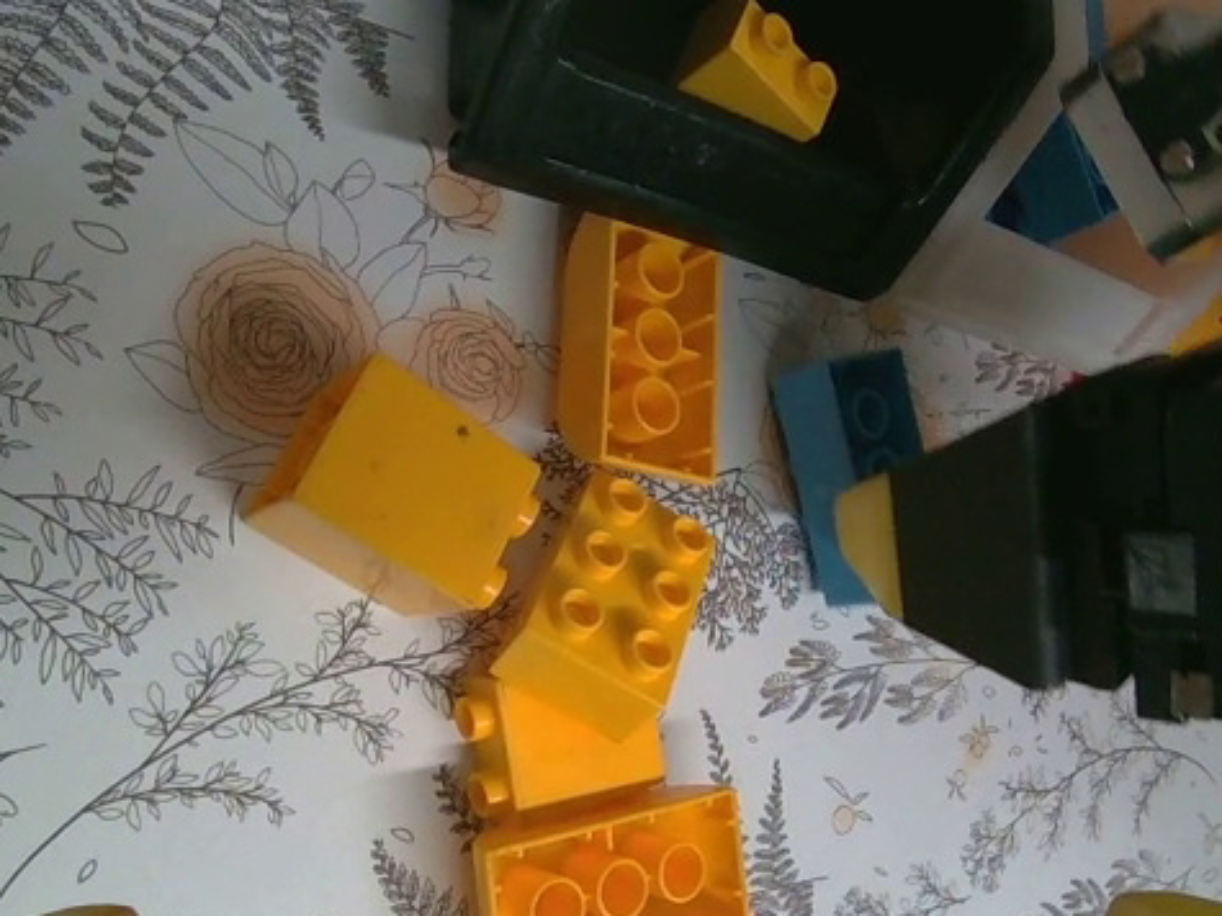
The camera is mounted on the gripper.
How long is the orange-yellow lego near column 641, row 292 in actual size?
~2.1 inches.
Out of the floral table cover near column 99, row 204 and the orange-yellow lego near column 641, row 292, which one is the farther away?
The orange-yellow lego.
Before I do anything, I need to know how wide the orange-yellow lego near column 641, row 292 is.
~1.4 inches.
